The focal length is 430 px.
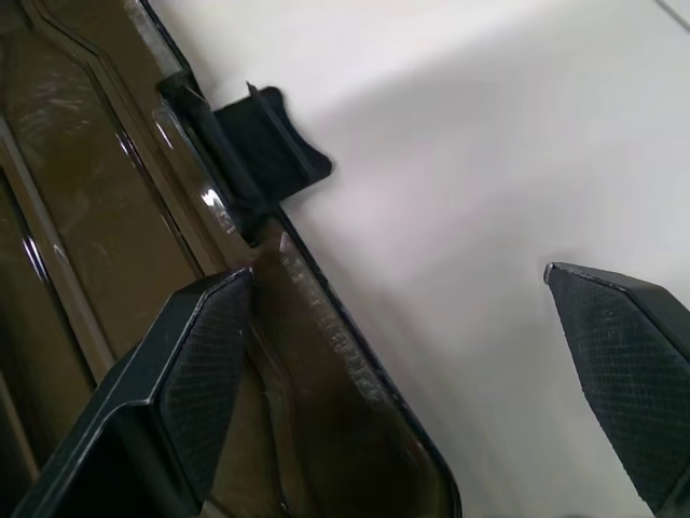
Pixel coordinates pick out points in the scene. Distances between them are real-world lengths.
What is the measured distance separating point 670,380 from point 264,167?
0.314ft

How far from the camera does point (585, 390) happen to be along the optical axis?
84 millimetres

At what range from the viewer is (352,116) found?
0.401ft

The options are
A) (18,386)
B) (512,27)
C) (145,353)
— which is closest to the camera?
(145,353)

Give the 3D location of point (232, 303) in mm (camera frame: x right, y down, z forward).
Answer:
(-21, 9, 85)

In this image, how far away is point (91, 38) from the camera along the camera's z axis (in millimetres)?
124

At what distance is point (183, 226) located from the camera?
0.349 feet

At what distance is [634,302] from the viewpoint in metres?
0.070

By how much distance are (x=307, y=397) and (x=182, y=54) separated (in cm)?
10.4

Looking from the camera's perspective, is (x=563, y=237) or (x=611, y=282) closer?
(x=611, y=282)

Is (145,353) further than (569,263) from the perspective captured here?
No

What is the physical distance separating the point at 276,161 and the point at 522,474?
9.4cm

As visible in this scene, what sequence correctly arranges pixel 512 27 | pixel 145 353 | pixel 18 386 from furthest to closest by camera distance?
1. pixel 512 27
2. pixel 18 386
3. pixel 145 353

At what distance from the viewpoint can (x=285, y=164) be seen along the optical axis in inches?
4.50

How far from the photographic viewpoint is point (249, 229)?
0.340 feet

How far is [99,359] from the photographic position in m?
0.097

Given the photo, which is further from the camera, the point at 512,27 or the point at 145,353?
the point at 512,27

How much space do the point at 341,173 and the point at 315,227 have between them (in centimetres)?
1.8

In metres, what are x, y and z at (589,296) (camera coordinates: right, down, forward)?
(0.049, 0.007, 0.083)

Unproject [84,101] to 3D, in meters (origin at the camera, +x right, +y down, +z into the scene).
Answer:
(-0.072, -0.044, 0.119)

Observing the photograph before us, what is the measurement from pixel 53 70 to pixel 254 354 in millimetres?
103

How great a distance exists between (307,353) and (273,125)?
0.204 feet

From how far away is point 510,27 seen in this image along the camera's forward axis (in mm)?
132
